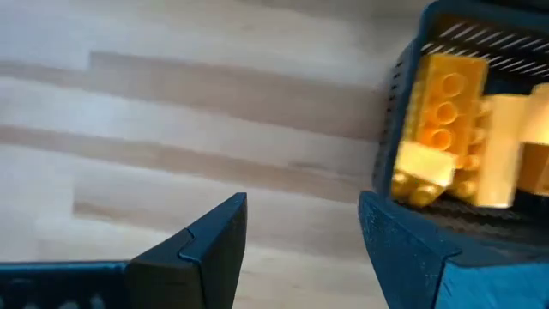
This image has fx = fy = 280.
[request] For the fingertips to meet the dark basket at <403, 112>, what sideways, vertical and forward/back shift is required? Round it.
[reply] Right by 5 centimetres / up by 3 centimetres / forward by 4 centimetres
